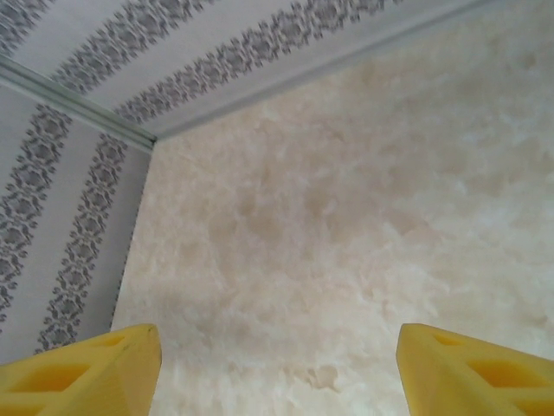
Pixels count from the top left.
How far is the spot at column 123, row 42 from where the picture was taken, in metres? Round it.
0.57
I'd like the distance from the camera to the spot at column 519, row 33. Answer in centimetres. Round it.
36
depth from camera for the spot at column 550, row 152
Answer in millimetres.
314
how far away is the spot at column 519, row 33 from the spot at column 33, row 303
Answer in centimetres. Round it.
89
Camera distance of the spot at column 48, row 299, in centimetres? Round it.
69
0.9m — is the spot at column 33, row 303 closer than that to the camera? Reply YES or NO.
YES.
